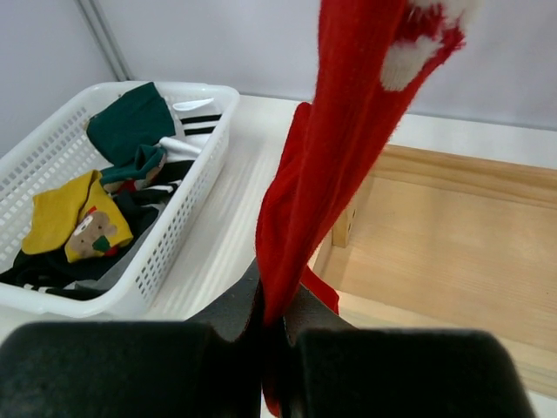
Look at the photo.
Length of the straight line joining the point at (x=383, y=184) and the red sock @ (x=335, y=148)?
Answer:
Straight line: 41.4 cm.
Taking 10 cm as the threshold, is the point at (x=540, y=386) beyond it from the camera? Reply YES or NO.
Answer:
YES
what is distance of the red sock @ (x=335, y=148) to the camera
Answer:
Its depth is about 6.4 cm.
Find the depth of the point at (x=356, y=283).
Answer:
The depth is 36.7 cm.
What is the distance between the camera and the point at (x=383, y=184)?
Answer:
Depth: 45.6 cm.
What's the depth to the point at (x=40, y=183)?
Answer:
It's 45.3 cm away.
